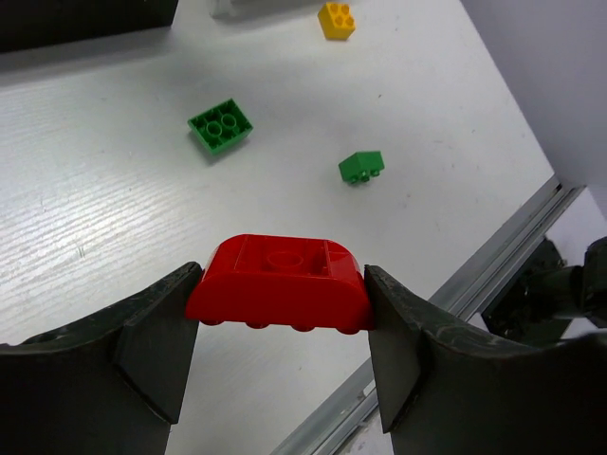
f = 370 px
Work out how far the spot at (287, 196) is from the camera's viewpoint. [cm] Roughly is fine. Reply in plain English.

From the viewpoint of this photo, the spot at (287, 196) is 35cm away.

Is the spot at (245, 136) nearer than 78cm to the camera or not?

yep

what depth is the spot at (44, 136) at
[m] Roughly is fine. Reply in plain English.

Looking through the camera, the spot at (44, 136) is about 0.26m away.

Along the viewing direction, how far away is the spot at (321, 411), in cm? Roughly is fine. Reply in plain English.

The spot at (321, 411) appears at a camera distance of 32cm.

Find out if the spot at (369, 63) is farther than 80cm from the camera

nope

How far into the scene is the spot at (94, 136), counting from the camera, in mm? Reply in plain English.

Relative to the camera, the spot at (94, 136) sits at a depth of 279mm.

